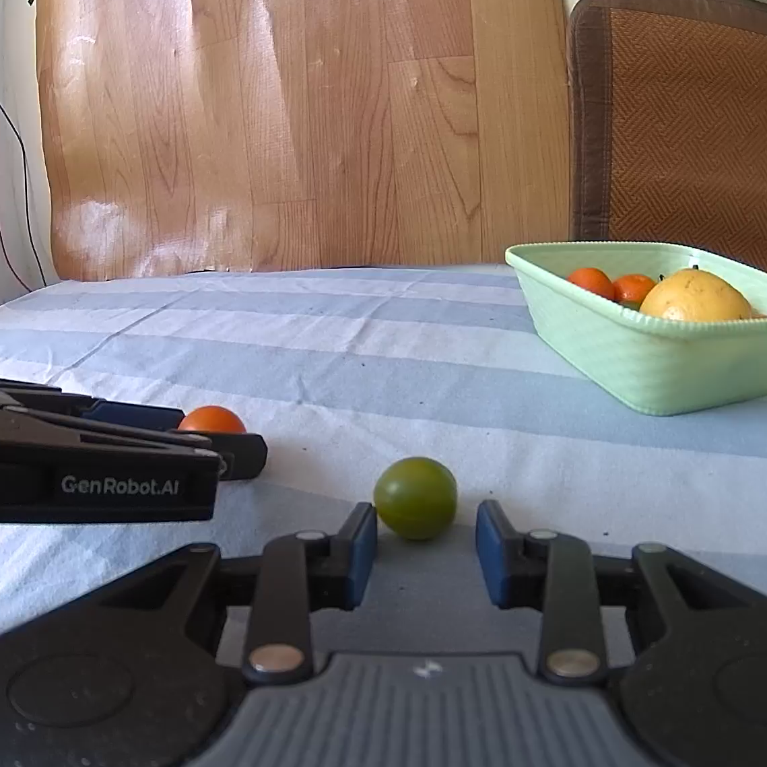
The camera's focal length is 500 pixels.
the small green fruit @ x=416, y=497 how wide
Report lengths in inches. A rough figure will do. 1 in
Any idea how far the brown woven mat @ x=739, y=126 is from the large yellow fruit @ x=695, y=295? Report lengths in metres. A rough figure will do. 0.31 m
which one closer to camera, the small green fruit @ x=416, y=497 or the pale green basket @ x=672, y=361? The small green fruit
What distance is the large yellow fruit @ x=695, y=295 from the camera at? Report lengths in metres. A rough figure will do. 0.21 m
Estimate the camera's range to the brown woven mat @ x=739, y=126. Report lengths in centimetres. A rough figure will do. 36 cm
